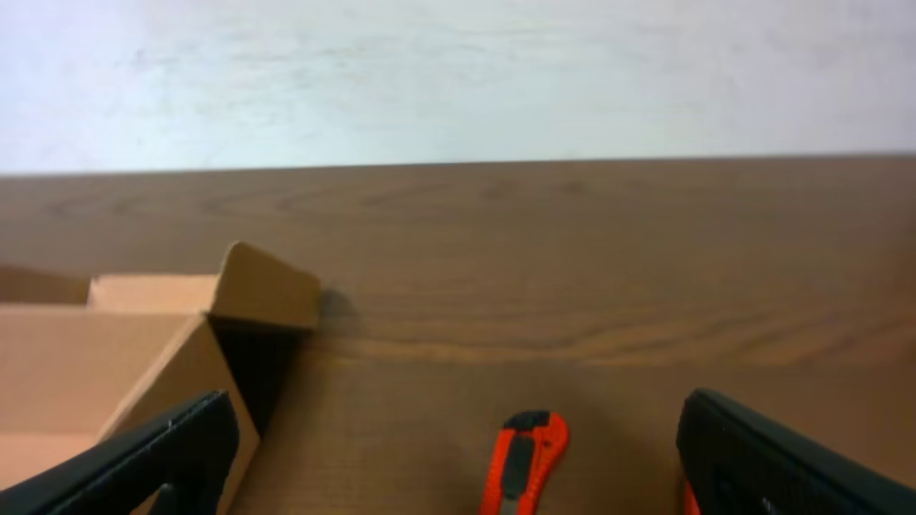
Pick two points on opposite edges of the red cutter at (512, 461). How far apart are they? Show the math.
True size ~ 3.0 cm
Opposite edges: (492, 456), (548, 472)
Apparent size = sqrt((548 - 492)**2 + (472 - 456)**2) = 58 px
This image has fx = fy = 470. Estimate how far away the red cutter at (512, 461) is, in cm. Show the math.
Depth = focal length * true size / apparent size = 470 * 3.0 / 58 = 24.3 cm
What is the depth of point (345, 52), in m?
0.517
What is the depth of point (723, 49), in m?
0.511
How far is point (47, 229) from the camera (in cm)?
50.0
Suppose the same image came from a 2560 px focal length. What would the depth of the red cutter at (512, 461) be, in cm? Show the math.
Depth = focal length * true size / apparent size = 2560 * 3.0 / 58 = 132.4 cm
